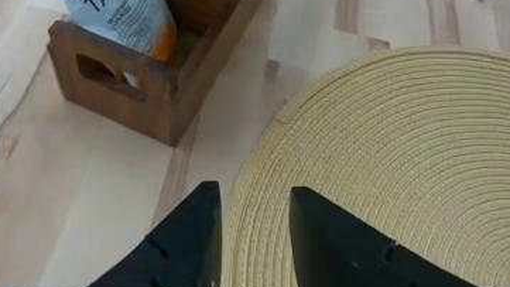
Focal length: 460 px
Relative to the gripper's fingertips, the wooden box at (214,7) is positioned 1.5 centimetres left, 2.7 centimetres up and 19.4 centimetres forward.
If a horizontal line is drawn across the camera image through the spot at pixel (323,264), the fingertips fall above it.
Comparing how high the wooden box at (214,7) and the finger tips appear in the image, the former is higher.
